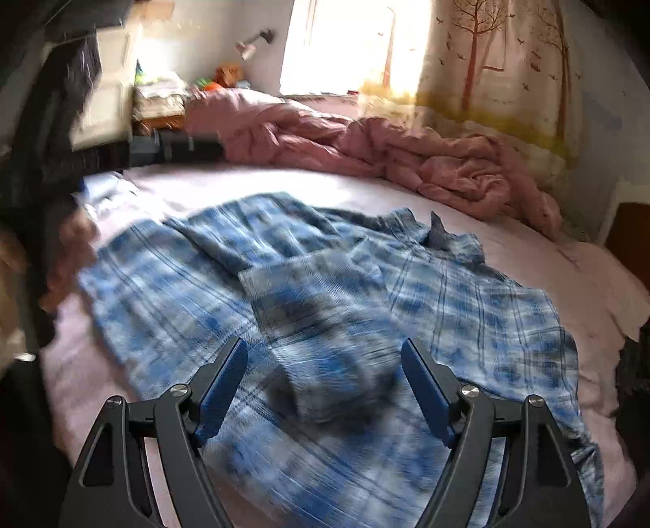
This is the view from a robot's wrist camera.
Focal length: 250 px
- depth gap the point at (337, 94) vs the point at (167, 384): 1219 mm
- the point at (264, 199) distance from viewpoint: 401 mm
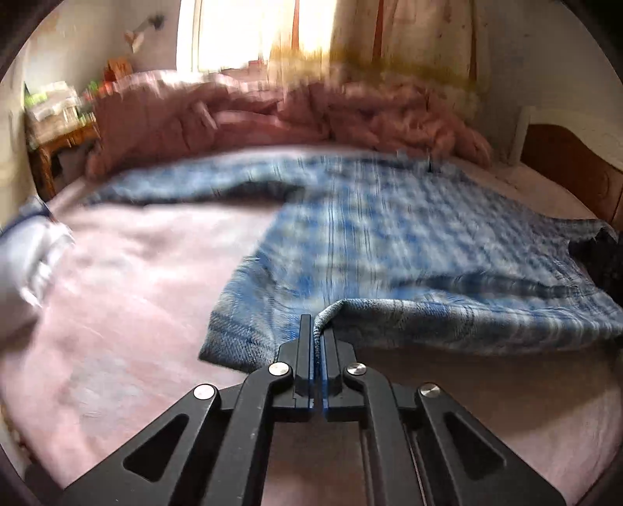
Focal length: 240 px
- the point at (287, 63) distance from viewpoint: 916 mm
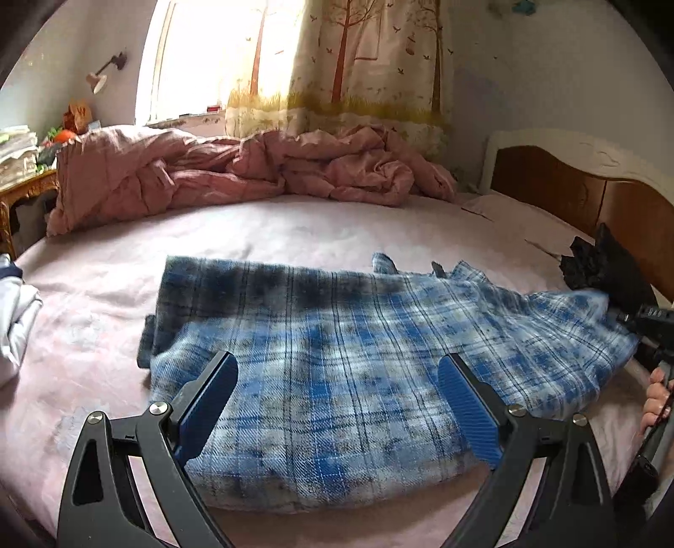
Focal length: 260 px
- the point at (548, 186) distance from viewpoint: 895 mm
